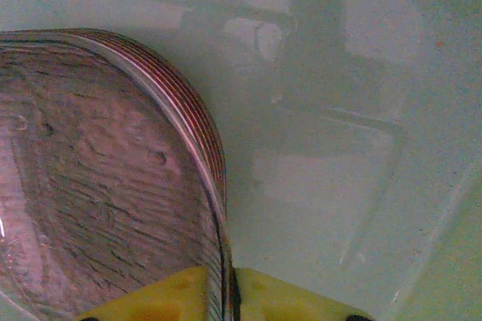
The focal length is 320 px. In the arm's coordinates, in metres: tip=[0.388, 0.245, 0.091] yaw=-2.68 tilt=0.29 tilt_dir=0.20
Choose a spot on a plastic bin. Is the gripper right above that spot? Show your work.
Plastic bin: at (351, 128)
Where the gripper would land: (260, 180)
Offset right in the image ≈ 0.038 m
Offset up in the image ≈ 0.029 m
Image right, in the arm's axes = (cos(yaw), sin(yaw)) = (cos(-2.68), sin(-2.68)) = (-0.895, -0.445)
Image up, in the arm's axes = (-sin(yaw), cos(yaw)) = (0.445, -0.895)
Move = offset right × image right + offset up × image up = 0.038 × (-0.895, -0.445) + 0.029 × (0.445, -0.895) = (-0.021, -0.043) m
New position = tip + move = (0.388, 0.245) + (-0.021, -0.043) = (0.367, 0.202) m
Distance to move = √((-0.021)² + (-0.043)²) = 0.048 m
Lined up (within 0.02 m)? 0.048 ≥ 0.02, so no
